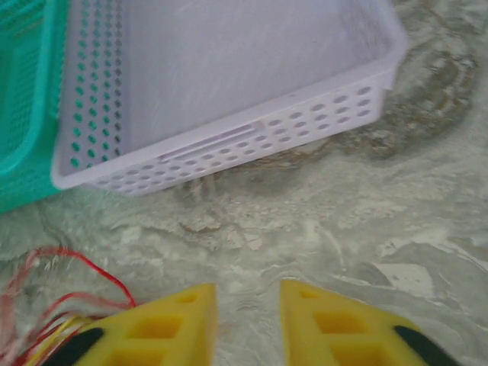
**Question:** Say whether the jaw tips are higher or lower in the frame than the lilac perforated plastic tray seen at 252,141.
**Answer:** The jaw tips are lower in the frame.

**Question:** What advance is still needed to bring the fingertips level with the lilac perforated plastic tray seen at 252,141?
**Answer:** 14.1 centimeters in the pointing direction.

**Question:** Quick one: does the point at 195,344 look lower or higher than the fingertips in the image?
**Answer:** The point at 195,344 is lower in the image.

